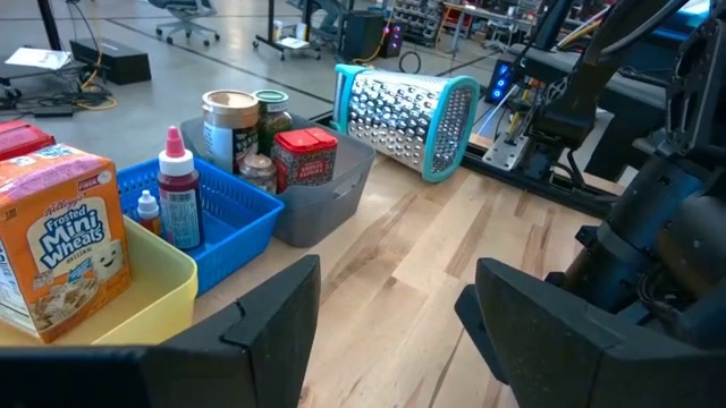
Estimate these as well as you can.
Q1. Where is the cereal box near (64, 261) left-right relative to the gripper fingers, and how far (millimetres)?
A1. left: 214 millimetres

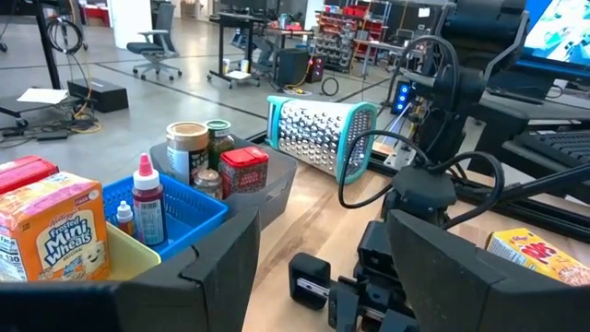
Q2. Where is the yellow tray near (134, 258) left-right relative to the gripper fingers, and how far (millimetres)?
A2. left: 178 millimetres

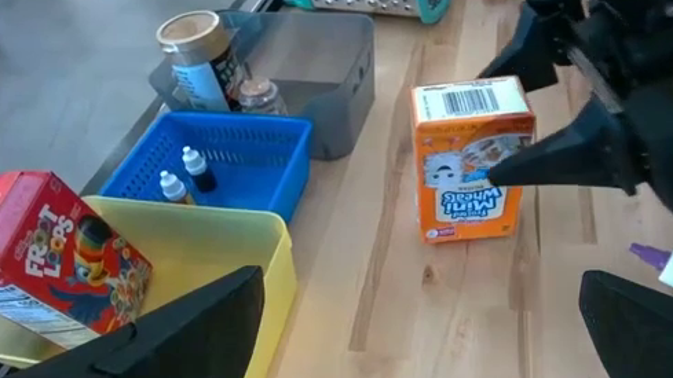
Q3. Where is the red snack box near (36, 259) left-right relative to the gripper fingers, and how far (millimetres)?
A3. left: 217 millimetres

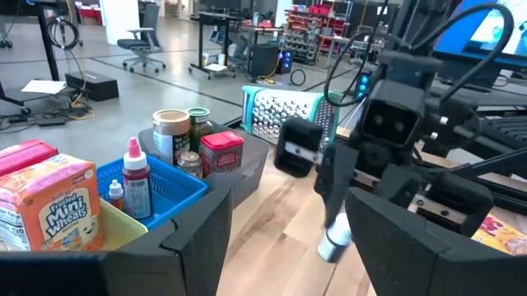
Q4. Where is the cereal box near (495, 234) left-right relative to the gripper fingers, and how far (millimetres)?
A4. right: 326 millimetres

